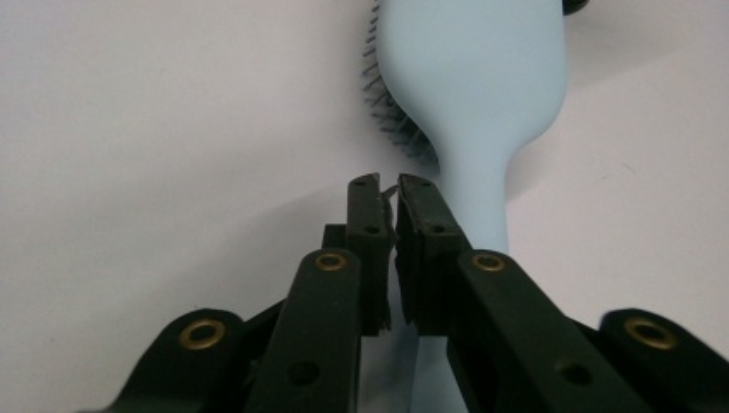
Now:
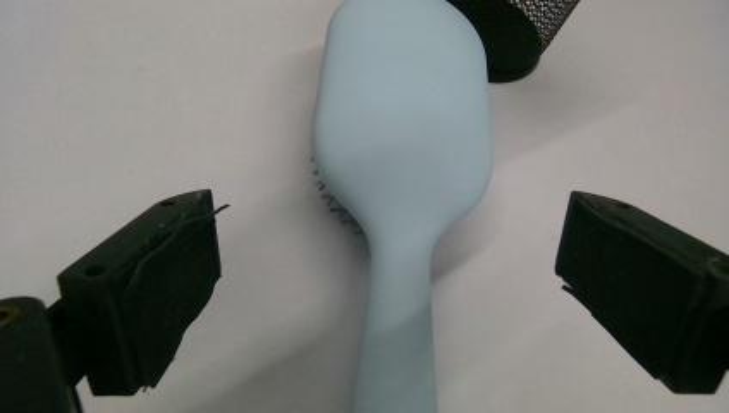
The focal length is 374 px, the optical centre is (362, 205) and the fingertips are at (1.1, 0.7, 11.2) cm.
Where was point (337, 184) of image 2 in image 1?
[407, 94]
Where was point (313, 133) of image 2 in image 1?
[379, 45]
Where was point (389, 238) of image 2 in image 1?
[464, 152]
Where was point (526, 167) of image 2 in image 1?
[579, 104]
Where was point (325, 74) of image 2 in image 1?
out of view
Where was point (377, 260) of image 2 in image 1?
[451, 174]
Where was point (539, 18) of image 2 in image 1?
out of view
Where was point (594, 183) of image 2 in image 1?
[643, 125]
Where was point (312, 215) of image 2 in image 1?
[362, 135]
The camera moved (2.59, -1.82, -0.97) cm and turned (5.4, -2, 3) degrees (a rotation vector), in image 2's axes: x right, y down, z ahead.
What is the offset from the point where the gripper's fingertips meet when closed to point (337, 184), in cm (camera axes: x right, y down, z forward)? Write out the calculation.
Same point in image 1: (407, 94)
Lens distortion: small
With the camera's turn undone = (407, 94) rotated by (-5.4, 2, -3) degrees = (414, 129)
Parallax in x = 414 − 337 = 77 px
Pixels from centre = 414 − 362 = 52 px
Depth = (focal length × move right − pixels from centre × move ahead) ÷ parallax = (374 × 2.59 − 52 × (-0.97)) ÷ 77 = (968.66 − (-50.44)) ÷ 77 = 1019.1 ÷ 77 = 13.2 cm
Right of the camera = (x − centre x) × depth ÷ focal length = (337 − 362) × 13.2 ÷ 374 = -0.9 cm
Down from the camera = (y − centre y) × depth ÷ focal length = (184 − 205) × 13.2 ÷ 374 = -0.7 cm
From the fingertips = (right, down, depth) − fingertips = (-0.9, -0.7, 13.2) − (1.1, 0.7, 11.2) = (-2.0, -1.4, 2.0) cm
Is that point where the fingertips would close? no
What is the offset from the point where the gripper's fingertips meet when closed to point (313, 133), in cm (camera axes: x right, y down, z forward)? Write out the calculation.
Same point in image 1: (379, 45)
Lens distortion: small
With the camera's turn undone = (379, 45) rotated by (-5.4, 2, -3) degrees = (384, 84)
Parallax in x = 384 − 313 = 71 px
Pixels from centre = 384 − 362 = 22 px
Depth = (focal length × move right − pixels from centre × move ahead) ÷ parallax = (374 × 2.59 − 22 × (-0.97)) ÷ 71 = (968.66 − (-21.34)) ÷ 71 = 990 ÷ 71 = 13.9 cm
Right of the camera = (x − centre x) × depth ÷ focal length = (313 − 362) × 13.9 ÷ 374 = -1.8 cm
Down from the camera = (y − centre y) × depth ÷ focal length = (133 − 205) × 13.9 ÷ 374 = -2.7 cm
From the fingertips = (right, down, depth) − fingertips = (-1.8, -2.7, 13.9) − (1.1, 0.7, 11.2) = (-2.9, -3.4, 2.7) cm
Is that point where the fingertips would close? no
